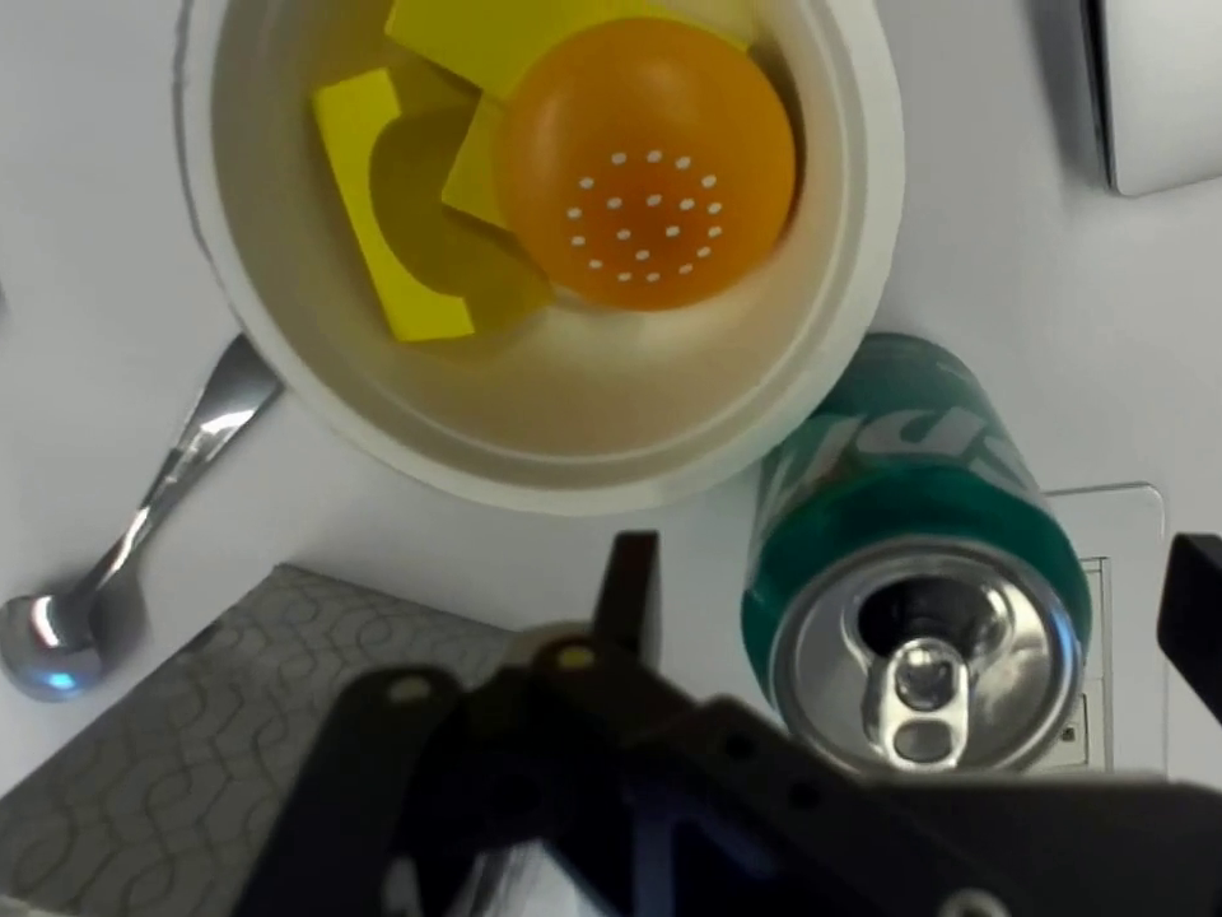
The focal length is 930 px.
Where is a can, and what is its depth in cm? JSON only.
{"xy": [915, 590], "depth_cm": 15.7}
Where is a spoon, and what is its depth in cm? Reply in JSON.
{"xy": [45, 634], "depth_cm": 30.4}
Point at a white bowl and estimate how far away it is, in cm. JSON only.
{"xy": [582, 415], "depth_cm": 23.2}
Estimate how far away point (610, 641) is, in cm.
12.0
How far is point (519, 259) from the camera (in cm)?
22.9
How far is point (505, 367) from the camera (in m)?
0.236
